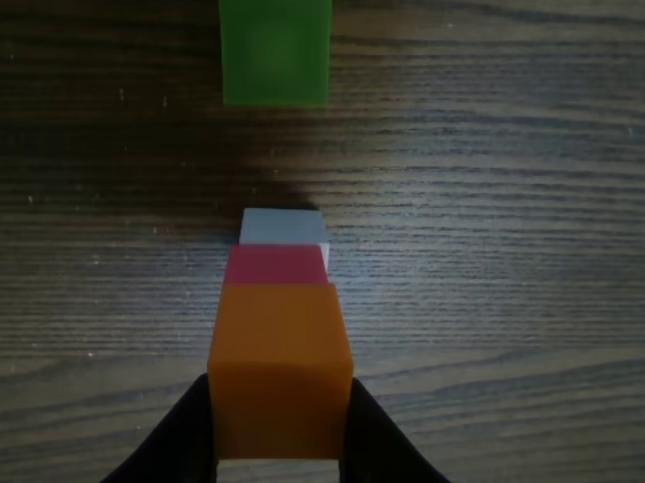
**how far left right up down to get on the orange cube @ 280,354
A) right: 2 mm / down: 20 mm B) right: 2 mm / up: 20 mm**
B

